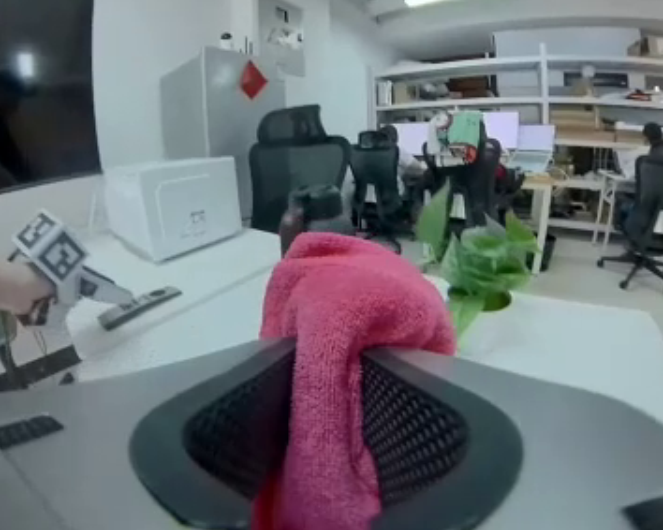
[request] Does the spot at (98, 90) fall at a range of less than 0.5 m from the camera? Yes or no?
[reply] no
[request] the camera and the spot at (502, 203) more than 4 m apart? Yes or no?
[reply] no
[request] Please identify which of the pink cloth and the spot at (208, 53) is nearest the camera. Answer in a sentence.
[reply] It's the pink cloth.
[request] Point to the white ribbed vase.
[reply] I can't see the white ribbed vase here.
